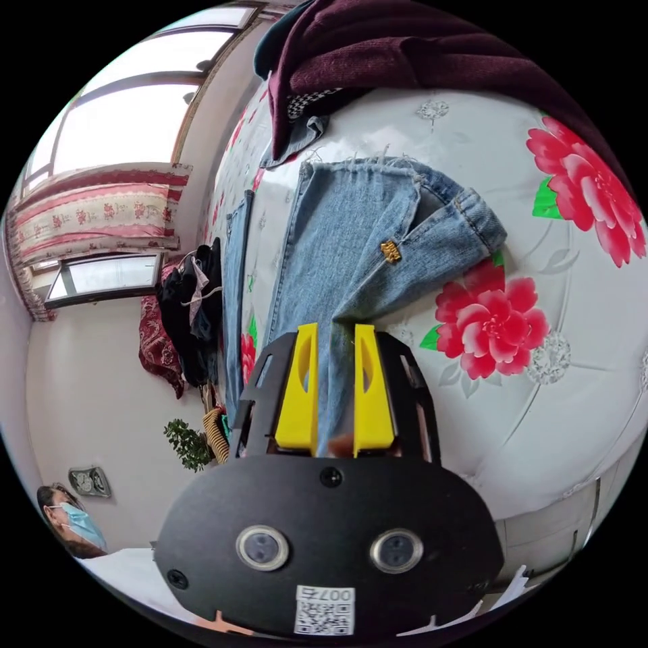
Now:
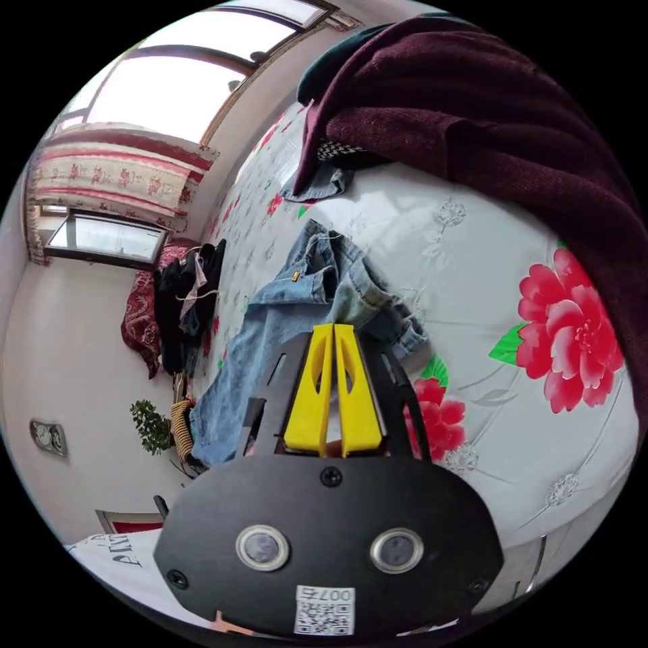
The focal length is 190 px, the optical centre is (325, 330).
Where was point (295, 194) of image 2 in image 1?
[276, 158]
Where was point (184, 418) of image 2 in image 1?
[217, 426]
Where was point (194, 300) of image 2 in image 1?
[199, 301]
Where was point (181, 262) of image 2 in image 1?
[180, 270]
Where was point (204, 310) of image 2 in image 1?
[213, 310]
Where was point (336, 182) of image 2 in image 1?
[313, 125]
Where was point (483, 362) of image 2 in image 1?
[532, 223]
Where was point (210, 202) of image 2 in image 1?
[196, 213]
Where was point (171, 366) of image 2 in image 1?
[194, 378]
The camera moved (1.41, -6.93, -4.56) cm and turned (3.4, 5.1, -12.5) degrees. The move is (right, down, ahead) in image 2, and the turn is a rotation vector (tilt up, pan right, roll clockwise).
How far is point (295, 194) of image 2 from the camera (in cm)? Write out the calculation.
Match in image 1: (276, 158)
Lens distortion: too large to triangulate
Depth ~ 38.0 cm
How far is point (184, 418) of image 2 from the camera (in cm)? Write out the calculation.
Match in image 1: (217, 426)
Lens distortion: too large to triangulate
Depth ~ 93.6 cm
